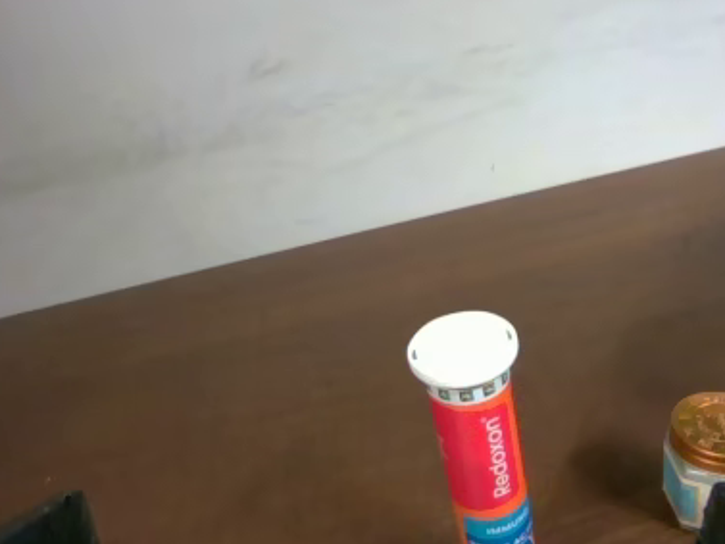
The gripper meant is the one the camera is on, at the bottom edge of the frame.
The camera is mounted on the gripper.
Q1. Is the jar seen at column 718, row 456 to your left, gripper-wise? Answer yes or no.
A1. no

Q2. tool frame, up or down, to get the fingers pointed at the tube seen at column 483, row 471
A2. down

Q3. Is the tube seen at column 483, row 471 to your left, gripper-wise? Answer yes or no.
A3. no

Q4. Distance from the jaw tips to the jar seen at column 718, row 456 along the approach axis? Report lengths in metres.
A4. approximately 0.117 metres

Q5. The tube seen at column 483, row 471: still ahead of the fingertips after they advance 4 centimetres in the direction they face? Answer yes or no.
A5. yes

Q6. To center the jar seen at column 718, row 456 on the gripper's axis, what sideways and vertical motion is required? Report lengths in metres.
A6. 0.121 metres right; 0.087 metres down

